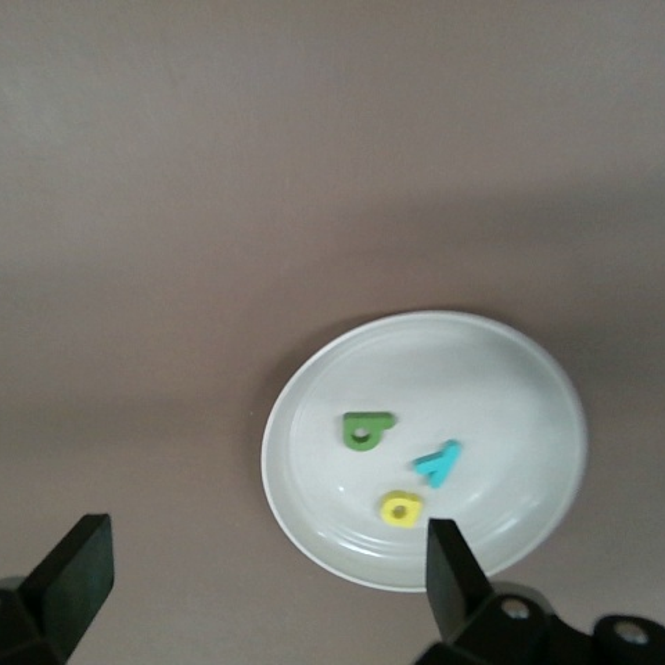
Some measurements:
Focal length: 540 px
(1) How far back from the lens is the plate? Measure in meters.
Solution: Close to 0.321 m.
(2) Planning a pinch grasp: is the green letter at column 366, row 431 narrower than the 0.01 m finger gap? Answer yes or no.
Solution: no
(3) The yellow letter at column 401, row 510 is how far from the camera? Measure in meters.
Solution: Roughly 0.366 m from the viewpoint.
